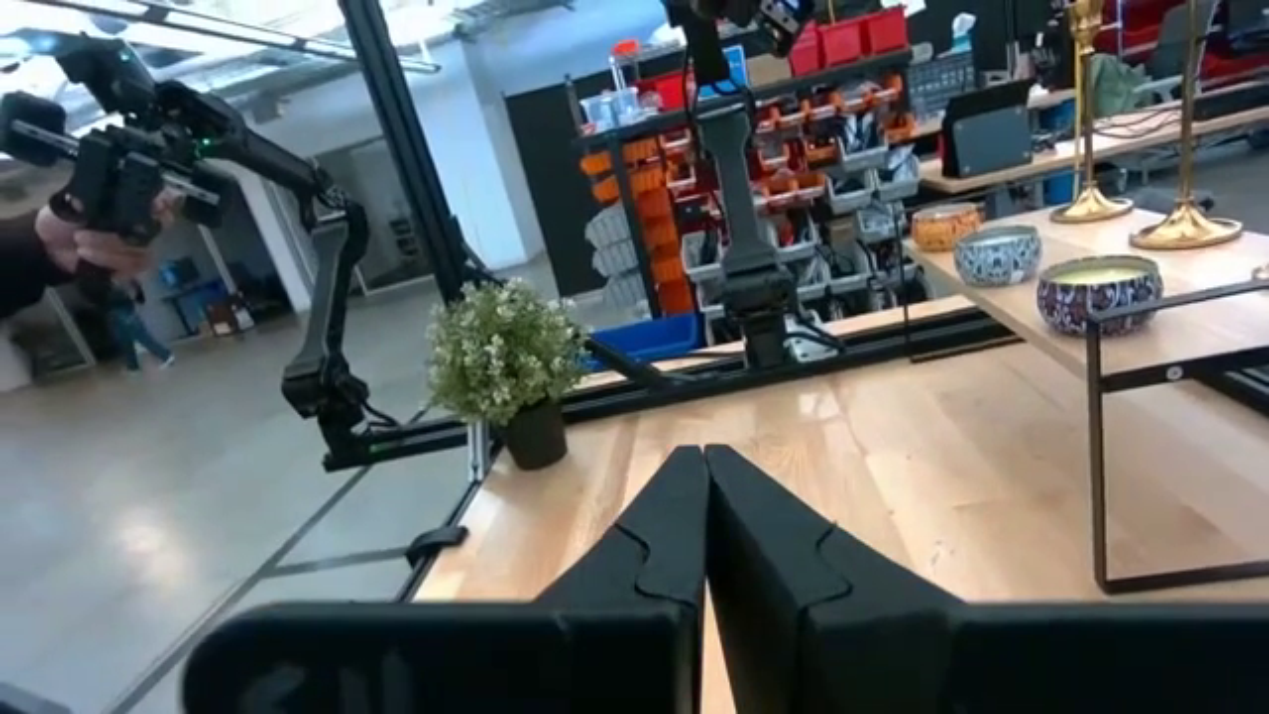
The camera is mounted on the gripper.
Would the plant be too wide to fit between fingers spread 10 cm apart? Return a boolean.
true
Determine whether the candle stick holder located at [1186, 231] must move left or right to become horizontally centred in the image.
left
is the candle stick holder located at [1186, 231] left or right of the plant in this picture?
right
